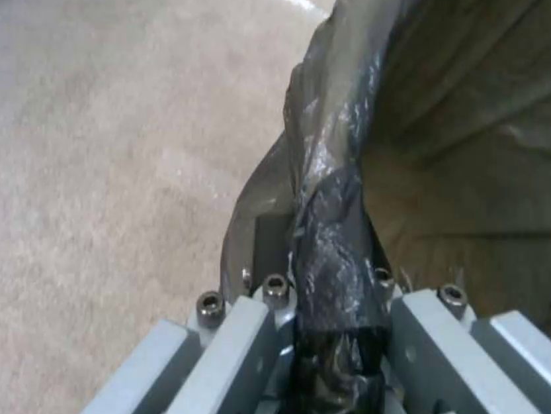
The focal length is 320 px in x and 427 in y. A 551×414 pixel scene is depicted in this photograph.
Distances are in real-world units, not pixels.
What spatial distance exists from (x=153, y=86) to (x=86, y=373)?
0.976 feet

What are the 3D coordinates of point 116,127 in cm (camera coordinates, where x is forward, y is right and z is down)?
(41.9, -21.0, -7.8)

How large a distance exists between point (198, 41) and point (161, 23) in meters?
0.063

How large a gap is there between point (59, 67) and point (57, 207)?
0.171m

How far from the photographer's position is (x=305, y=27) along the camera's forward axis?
0.625 metres

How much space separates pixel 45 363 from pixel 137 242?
12.1 centimetres

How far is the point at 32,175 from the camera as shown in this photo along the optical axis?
0.360 metres

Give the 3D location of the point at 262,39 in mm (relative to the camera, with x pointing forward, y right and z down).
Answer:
(575, -23, -223)

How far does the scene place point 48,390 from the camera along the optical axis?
28.6 cm

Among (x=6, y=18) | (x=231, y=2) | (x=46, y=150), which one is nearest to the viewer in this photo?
(x=46, y=150)

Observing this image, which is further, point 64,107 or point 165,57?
point 165,57

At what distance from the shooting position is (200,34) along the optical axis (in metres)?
0.536

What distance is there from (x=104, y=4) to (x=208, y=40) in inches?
6.63

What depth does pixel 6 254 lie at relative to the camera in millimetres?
320

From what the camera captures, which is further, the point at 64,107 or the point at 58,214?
the point at 64,107

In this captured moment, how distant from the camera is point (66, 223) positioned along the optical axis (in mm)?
351

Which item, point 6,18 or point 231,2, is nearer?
point 6,18

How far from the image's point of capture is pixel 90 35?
470 mm

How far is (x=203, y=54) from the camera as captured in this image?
1.698ft

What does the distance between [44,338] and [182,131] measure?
24.4 centimetres

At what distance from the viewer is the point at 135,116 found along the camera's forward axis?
0.434 meters

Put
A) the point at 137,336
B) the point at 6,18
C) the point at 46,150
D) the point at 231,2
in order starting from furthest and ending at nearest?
the point at 231,2 → the point at 6,18 → the point at 46,150 → the point at 137,336

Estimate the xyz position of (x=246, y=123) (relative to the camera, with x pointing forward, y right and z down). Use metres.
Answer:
(0.484, -0.043, -0.093)
